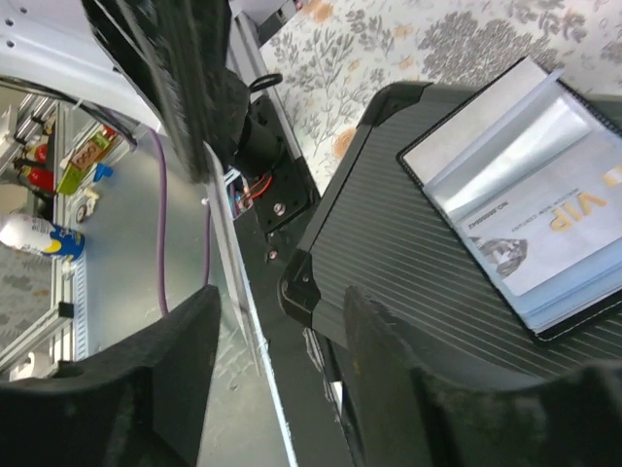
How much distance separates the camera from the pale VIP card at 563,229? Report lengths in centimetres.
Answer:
22.9cm
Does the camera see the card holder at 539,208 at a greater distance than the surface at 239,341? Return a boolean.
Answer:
false
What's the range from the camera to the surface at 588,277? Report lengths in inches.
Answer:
8.5in
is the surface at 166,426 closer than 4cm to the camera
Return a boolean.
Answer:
false
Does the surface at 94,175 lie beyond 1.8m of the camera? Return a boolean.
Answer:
false
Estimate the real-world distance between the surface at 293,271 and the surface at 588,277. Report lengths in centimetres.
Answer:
18.4cm
